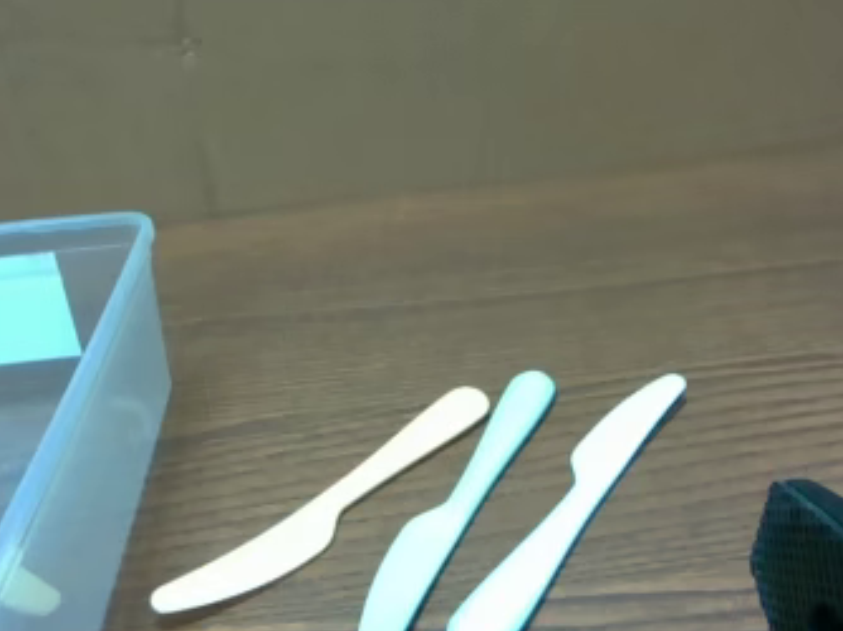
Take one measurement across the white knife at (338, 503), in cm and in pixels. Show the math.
Actual size: about 16.7 cm
Edge pixels: (177, 612), (489, 402)
Size in pixels = sqrt((489 - 177)^2 + (612 - 402)^2) = 376 px
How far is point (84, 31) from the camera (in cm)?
57.8
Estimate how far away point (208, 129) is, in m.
0.61
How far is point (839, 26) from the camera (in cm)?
58.3
